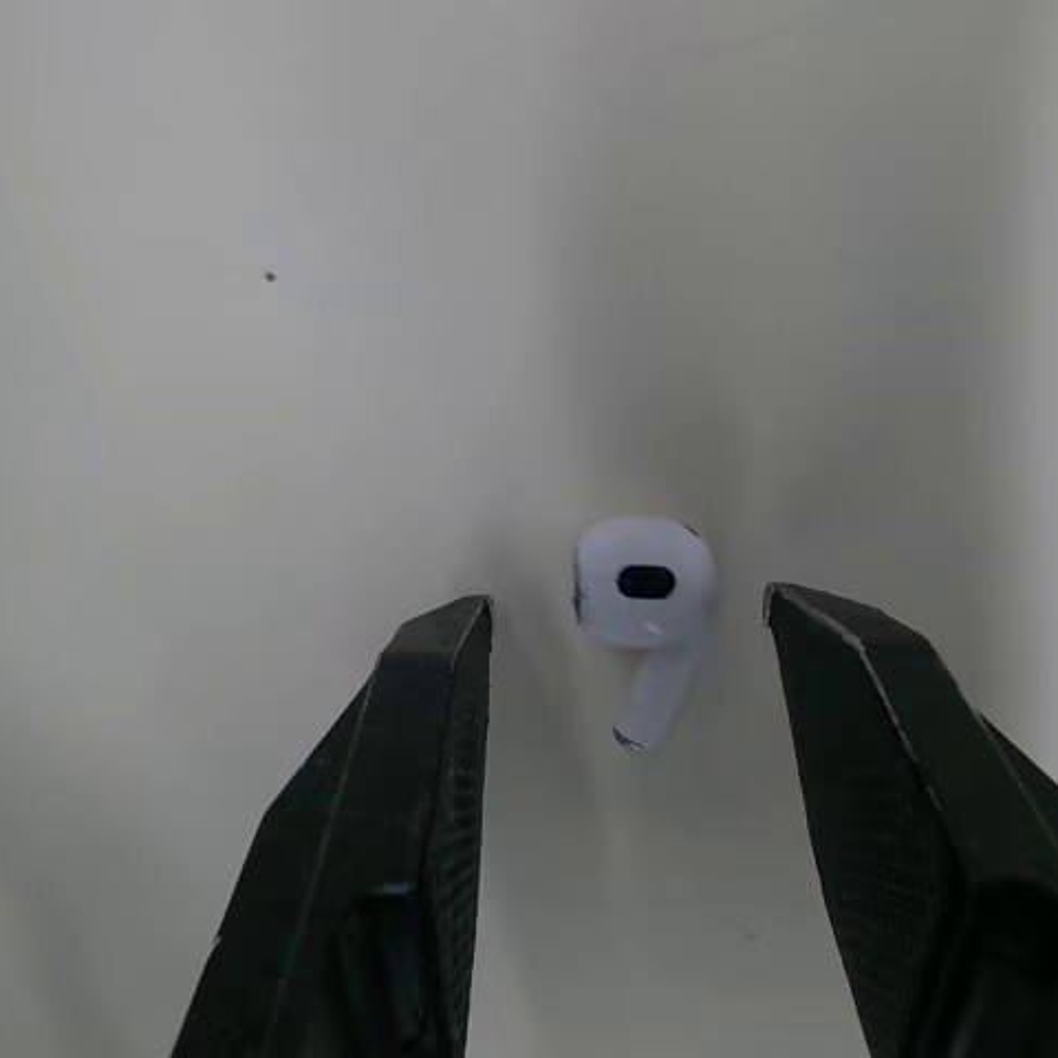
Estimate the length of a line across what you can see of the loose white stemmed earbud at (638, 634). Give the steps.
True size: about 1.4 cm
Opposite edges: (594, 634), (708, 634)
Size in pixels = 708 - 594 = 114 px
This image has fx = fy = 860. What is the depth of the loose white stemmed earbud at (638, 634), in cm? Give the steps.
Distance from the camera = focal length * true size / size in pixels = 860 * 1.4 / 114 = 10.6 cm
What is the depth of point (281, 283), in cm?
9.4
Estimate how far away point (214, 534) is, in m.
0.104
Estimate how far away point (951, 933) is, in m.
0.060
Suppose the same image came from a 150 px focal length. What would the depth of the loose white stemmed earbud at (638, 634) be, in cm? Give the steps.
Distance from the camera = focal length * true size / size in pixels = 150 * 1.4 / 114 = 1.8 cm
